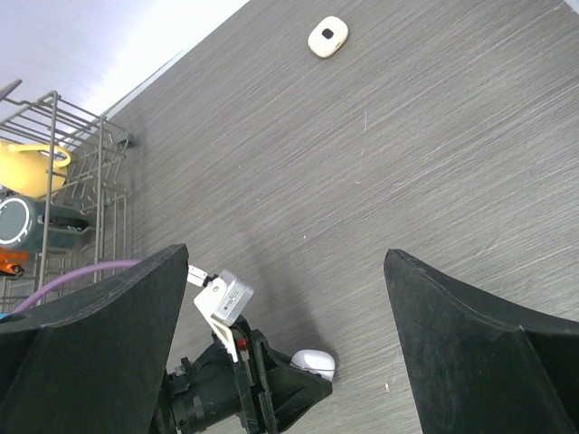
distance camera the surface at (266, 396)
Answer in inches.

12.6 inches

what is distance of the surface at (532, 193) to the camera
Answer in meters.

0.352 meters

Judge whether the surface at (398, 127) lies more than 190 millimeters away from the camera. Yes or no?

Yes

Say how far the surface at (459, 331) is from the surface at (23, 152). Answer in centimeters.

70.3 centimeters

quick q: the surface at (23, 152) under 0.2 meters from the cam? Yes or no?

No

